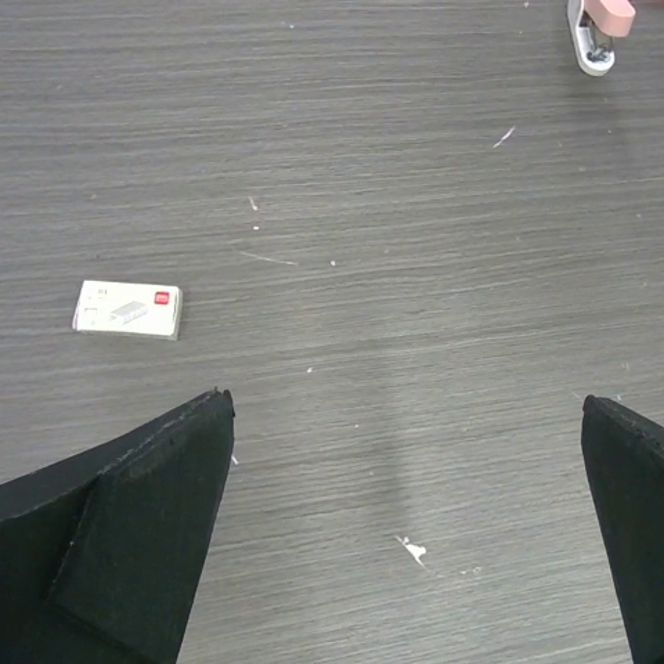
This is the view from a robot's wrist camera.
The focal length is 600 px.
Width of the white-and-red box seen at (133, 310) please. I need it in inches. 1.2 inches
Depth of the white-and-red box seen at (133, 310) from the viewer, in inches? 13.9 inches
